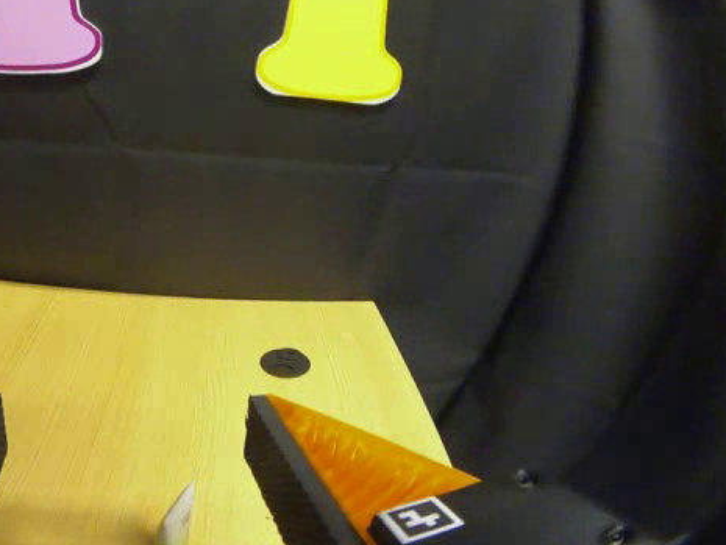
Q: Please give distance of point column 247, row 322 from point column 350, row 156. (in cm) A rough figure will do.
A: 25 centimeters
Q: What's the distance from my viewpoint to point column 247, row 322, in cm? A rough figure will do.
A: 60 centimeters
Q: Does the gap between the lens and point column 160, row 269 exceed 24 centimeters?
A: Yes
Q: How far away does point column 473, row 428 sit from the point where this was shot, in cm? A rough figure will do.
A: 79 centimeters
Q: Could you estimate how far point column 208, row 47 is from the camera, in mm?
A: 416 millimeters
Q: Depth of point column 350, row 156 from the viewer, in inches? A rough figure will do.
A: 21 inches
